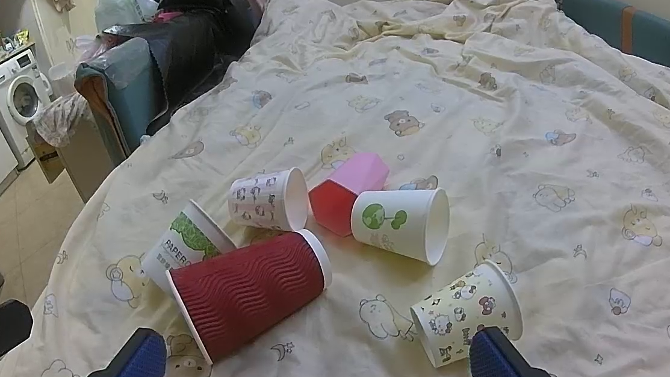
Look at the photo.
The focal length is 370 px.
> Would carrying the big red ribbed cup at pixel (233,297) to the washing machine at pixel (19,87) move it farther from the camera or closer to the camera?
Options: closer | farther
farther
> Toward the Hello Kitty paper cup at pixel (481,299): must the washing machine at pixel (19,87) shift left or right in the frame?
Options: left | right
right
> If the big red ribbed cup at pixel (233,297) were picked up and set down at the washing machine at pixel (19,87), which way would it have moved across the image: left or right?
Options: right | left
left
> Is the big red ribbed cup at pixel (233,297) over 10 cm wide?
Options: No | Yes
No
> Quick one: is the washing machine at pixel (19,87) closer to the lens than the Hello Kitty paper cup at pixel (481,299), or farther?
Options: farther | closer
farther
> The washing machine at pixel (19,87) remains still. In the picture, must the big red ribbed cup at pixel (233,297) travel down or up to get to it?
Options: down | up
up
> is the Hello Kitty paper cup at pixel (481,299) down or up from the washing machine at pixel (19,87) in the photo? one word answer
Options: up | down
down
